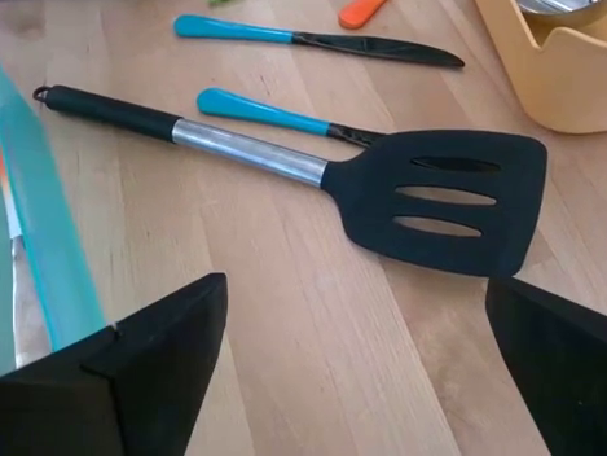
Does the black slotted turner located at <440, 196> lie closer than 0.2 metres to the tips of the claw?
yes
